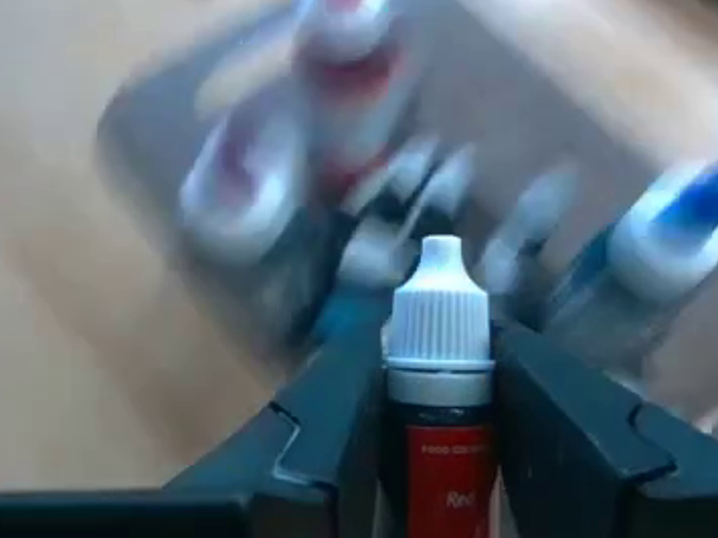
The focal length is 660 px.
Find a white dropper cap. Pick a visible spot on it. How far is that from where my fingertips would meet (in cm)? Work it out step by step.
Where the fingertips would meet: pixel (450, 356), depth ≈ 10.9 cm
White dropper cap: pixel (439, 334), depth ≈ 9.5 cm
Forward = object depth - fingertip depth = 9.5 - 10.9 = -1.4 cm
Right of the fingertips ≈ -0.3 cm
Down from the fingertips ≈ -0.5 cm
Distance = √(forward² + right² + down²) = √((-1.4)² + (-0.3)² + (-0.5)²) = 1.5 cm
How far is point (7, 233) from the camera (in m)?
0.259
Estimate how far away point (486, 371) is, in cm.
9.6
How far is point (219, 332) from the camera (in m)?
0.249
